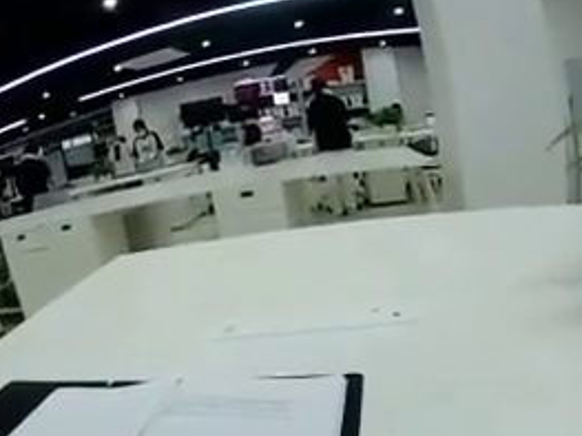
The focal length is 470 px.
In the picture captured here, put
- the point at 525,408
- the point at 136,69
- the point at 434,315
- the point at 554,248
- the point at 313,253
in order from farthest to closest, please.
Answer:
the point at 136,69 → the point at 313,253 → the point at 554,248 → the point at 434,315 → the point at 525,408

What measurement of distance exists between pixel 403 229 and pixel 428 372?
2.032 ft

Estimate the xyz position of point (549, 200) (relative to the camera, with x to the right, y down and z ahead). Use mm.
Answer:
(1646, -188, 2661)

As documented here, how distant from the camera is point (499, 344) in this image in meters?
0.478

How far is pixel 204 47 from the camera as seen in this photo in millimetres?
5623

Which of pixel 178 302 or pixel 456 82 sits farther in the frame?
pixel 456 82

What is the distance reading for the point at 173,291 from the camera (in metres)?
0.848

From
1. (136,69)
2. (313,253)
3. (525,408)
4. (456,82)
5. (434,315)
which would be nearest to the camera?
(525,408)

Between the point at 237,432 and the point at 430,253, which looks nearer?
the point at 237,432

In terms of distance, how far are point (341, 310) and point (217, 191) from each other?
199.0 centimetres

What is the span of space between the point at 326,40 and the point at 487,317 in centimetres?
583.8

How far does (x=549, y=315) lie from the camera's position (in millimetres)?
522

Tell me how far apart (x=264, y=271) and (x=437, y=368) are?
0.477m

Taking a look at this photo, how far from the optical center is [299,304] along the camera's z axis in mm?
682

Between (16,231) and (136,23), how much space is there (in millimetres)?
3278

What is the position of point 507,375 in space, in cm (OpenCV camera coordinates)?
(22.3, 14.5, 41.6)

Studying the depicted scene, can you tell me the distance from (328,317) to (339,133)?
4.191 metres

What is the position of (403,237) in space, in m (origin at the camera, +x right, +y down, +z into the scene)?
(0.237, 0.036, 0.964)

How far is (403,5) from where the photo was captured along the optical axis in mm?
5829

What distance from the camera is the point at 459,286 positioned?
2.160 feet

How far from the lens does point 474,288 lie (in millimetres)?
641

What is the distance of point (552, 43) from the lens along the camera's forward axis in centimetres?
245.8

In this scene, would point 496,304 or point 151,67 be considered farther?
point 151,67
